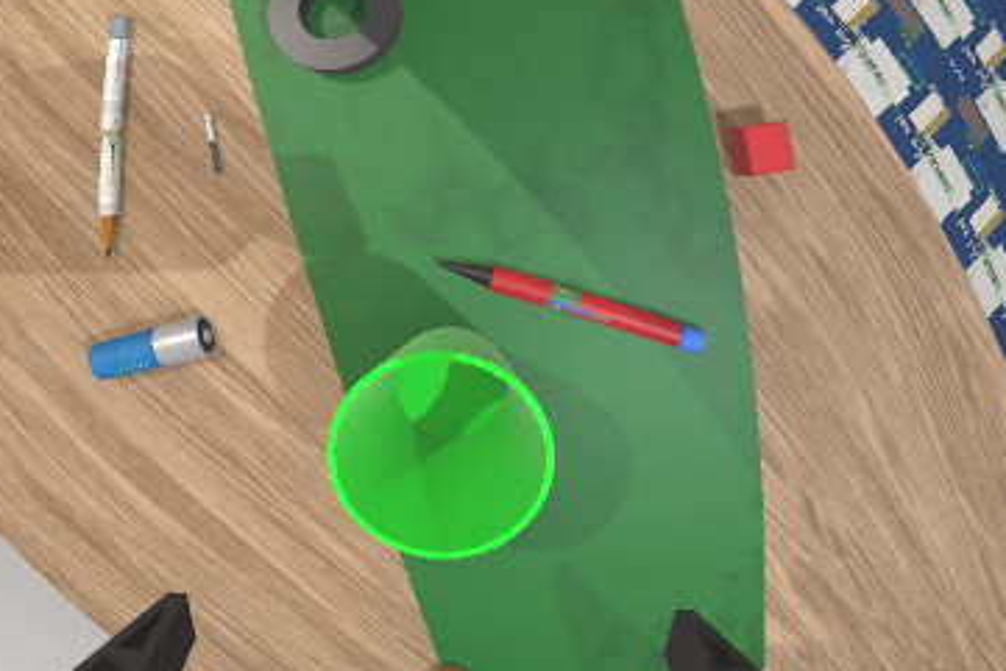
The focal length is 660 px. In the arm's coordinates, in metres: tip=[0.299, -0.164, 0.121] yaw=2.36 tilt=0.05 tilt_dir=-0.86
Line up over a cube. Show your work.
Cube: pixel (762, 148)
Spot straight below the gripper: (459, 363)
Offset right in the picture ≈ 0.135 m
Offset up in the picture ≈ 0.118 m
Picture right, in the arm's axes = (cos(yaw), sin(yaw)) = (cos(2.36), sin(2.36)) = (-0.710, 0.704)
Picture up, in the arm's axes = (-sin(yaw), cos(yaw)) = (-0.704, -0.710)
Move = offset right × picture right + offset up × picture up = 0.135 × (-0.710, 0.704) + 0.118 × (-0.704, -0.710) = (-0.179, 0.011) m
New position = tip + move = (0.299, -0.164) + (-0.179, 0.011) = (0.120, -0.153) m
Distance to move = √((-0.179)² + 0.011²) = 0.179 m
Already lined up (within 0.02 m)? 0.179 ≥ 0.02, so no
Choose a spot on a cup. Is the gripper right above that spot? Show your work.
Cup: pixel (441, 449)
Spot straight below the gripper: (459, 363)
Offset right in the picture ≈ -0.007 m
Offset up in the picture ≈ -0.041 m
Picture right, in the arm's axes = (cos(yaw), sin(yaw)) = (cos(2.36), sin(2.36)) = (-0.710, 0.704)
Picture up, in the arm's axes = (-sin(yaw), cos(yaw)) = (-0.704, -0.710)
Move = offset right × picture right + offset up × picture up = -0.007 × (-0.710, 0.704) + (-0.041) × (-0.704, -0.710) = (0.034, 0.024) m
New position = tip + move = (0.299, -0.164) + (0.034, 0.024) = (0.333, -0.140) m
Distance to move = √(0.034² + 0.024²) = 0.042 m
Lined up (within 0.02 m)? 0.042 ≥ 0.02, so no
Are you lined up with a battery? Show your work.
Battery: pixel (151, 349)
Spot straight below the gripper: (459, 363)
Offset right in the picture ≈ -0.157 m
Offset up in the picture ≈ 0.006 m
Picture right, in the arm's axes = (cos(yaw), sin(yaw)) = (cos(2.36), sin(2.36)) = (-0.710, 0.704)
Picture up, in the arm's axes = (-sin(yaw), cos(yaw)) = (-0.704, -0.710)
Move = offset right × picture right + offset up × picture up = -0.157 × (-0.710, 0.704) + 0.006 × (-0.704, -0.710) = (0.107, -0.115) m
New position = tip + move = (0.299, -0.164) + (0.107, -0.115) = (0.406, -0.279) m
Distance to move = √(0.107² + (-0.115)²) = 0.157 m
Lined up (within 0.02 m)? 0.157 ≥ 0.02, so no
